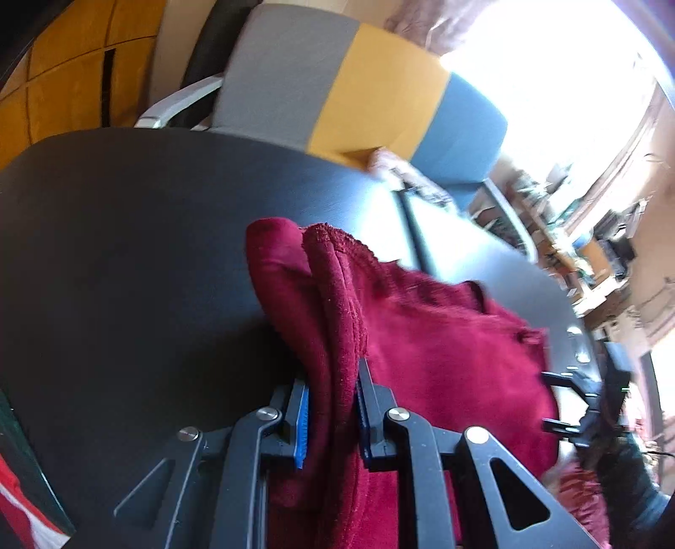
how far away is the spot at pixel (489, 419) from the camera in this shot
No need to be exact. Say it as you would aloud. one hundred ninety-six millimetres
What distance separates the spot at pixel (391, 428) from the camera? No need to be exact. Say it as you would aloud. seventy-seven millimetres
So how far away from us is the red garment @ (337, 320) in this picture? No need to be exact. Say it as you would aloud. one hundred twelve millimetres
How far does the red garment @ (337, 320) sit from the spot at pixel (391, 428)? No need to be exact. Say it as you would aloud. fifty-one millimetres
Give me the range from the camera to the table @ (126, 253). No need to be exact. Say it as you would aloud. one hundred ninety-two millimetres
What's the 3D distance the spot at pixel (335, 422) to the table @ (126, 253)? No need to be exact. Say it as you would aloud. two hundred forty-three millimetres
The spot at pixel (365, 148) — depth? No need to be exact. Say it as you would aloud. eight hundred twenty-four millimetres
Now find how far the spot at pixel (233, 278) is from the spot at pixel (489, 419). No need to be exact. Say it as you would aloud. two hundred seventy-nine millimetres
